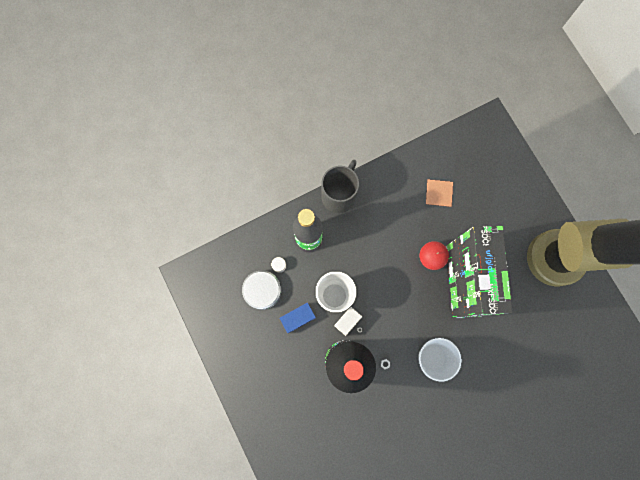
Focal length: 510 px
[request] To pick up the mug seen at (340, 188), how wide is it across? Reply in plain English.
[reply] Best guess: 0.088 metres.
